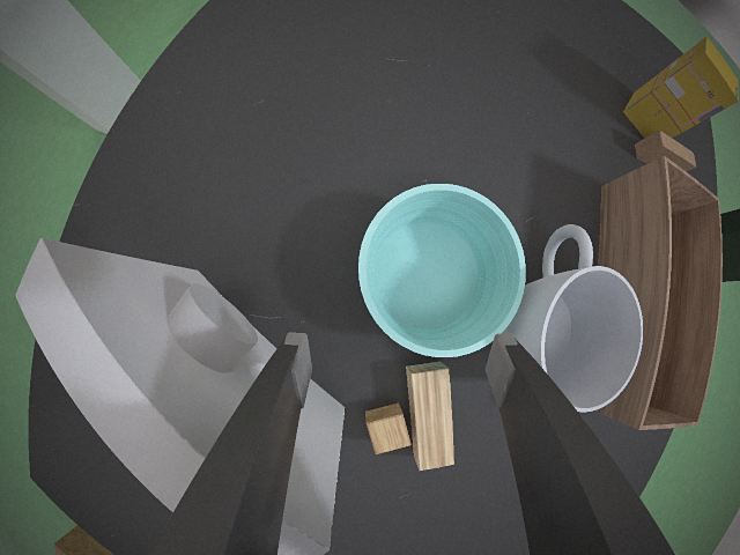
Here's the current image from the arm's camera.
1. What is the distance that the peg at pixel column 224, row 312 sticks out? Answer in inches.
approximately 0.8 inches
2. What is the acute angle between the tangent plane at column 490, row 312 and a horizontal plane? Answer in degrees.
approximately 84 degrees
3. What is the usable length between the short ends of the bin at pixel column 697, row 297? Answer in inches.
approximately 8.4 inches
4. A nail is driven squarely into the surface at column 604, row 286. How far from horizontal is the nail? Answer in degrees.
approximately 2 degrees
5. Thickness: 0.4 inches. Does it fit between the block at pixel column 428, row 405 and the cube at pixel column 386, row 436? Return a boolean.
false
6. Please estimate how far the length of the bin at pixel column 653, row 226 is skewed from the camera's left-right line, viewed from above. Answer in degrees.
approximately 77 degrees
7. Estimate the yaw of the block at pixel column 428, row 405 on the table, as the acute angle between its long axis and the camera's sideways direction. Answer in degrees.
approximately 84 degrees
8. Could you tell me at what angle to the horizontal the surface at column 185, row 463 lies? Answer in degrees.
approximately 0 degrees
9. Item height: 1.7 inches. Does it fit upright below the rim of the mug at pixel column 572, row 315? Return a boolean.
true
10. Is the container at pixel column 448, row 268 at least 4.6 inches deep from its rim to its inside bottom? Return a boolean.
false
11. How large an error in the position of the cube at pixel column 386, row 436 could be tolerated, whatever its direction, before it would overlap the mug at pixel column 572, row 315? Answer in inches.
approximately 3.5 inches
